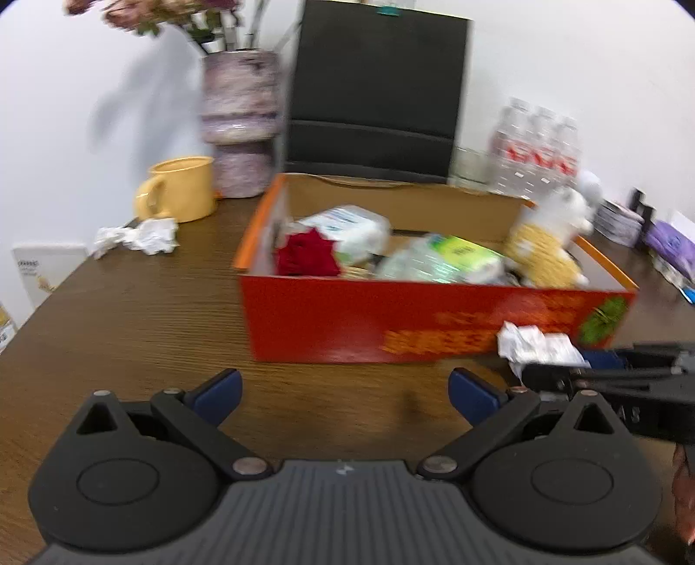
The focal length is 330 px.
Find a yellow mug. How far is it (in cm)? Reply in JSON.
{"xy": [179, 191], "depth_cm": 38.3}
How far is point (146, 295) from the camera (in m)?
0.269
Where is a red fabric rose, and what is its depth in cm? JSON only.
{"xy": [307, 254], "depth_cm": 26.4}
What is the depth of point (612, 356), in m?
0.169
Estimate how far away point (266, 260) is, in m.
0.240
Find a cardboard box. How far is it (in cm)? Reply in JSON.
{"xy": [298, 318], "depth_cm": 19.2}
